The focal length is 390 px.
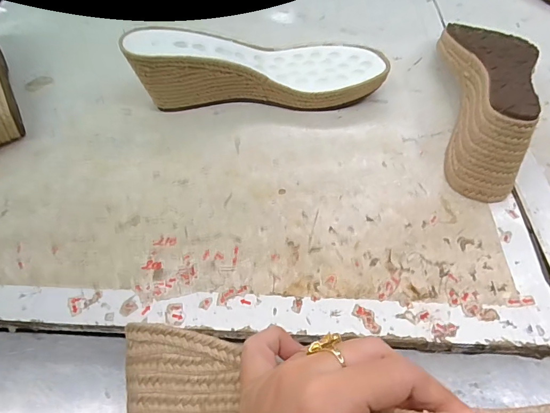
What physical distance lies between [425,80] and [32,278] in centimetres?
42.3

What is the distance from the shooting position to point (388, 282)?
0.282 m

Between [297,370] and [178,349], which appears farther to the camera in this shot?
[178,349]

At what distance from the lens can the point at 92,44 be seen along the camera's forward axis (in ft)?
1.580

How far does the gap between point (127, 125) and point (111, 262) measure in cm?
16.3

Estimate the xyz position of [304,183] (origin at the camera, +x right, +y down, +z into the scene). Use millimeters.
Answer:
(26, -20, 340)

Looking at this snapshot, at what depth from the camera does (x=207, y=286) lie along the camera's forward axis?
281 millimetres

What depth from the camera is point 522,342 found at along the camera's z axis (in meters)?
0.256

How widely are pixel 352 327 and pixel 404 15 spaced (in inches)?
17.57

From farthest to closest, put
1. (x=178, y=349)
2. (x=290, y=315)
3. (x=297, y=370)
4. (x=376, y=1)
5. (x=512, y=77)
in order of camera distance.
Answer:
(x=376, y=1) > (x=512, y=77) > (x=290, y=315) > (x=178, y=349) > (x=297, y=370)

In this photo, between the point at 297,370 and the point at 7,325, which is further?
the point at 7,325

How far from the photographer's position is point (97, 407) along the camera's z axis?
25.4 centimetres

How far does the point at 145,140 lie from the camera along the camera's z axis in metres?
0.384

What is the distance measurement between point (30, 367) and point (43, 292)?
0.171ft

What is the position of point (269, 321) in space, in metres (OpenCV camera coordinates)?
(-0.003, 0.079, 0.266)

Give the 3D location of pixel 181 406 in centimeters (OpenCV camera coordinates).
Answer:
(-5.1, 10.9, 21.1)

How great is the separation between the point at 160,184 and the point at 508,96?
295 millimetres

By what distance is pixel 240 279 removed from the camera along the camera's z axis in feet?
0.937

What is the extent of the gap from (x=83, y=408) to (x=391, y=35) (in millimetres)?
504

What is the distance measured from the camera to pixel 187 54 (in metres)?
0.363

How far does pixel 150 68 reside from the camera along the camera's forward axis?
0.362m

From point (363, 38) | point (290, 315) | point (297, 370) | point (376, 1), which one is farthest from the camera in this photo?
point (376, 1)

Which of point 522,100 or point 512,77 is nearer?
point 522,100
